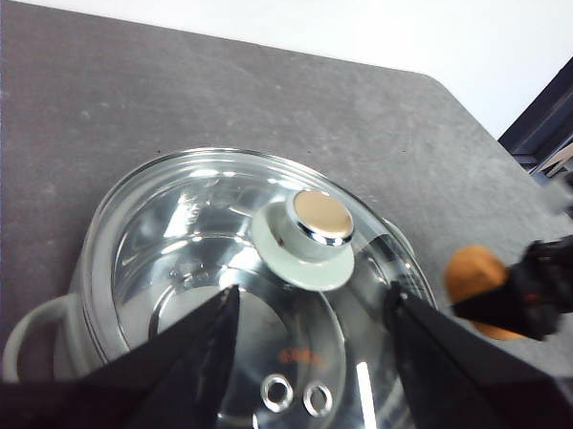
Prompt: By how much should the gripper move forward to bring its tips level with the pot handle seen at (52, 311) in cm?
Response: Estimated 8.0cm.

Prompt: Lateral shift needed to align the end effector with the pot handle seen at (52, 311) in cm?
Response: 13.6cm left to line up with the pot handle seen at (52, 311).

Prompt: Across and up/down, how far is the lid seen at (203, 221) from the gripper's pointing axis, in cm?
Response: Aligning the claw with the lid seen at (203, 221) in the tool frame takes 8.8cm left and 5.8cm down.

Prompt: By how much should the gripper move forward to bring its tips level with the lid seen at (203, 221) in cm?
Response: About 20.6cm along the axis.

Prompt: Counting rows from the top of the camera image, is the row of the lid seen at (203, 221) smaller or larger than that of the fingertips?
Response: The row number is smaller for the lid seen at (203, 221).

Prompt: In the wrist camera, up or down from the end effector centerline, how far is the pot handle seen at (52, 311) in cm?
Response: That's 5.8cm down, gripper frame.

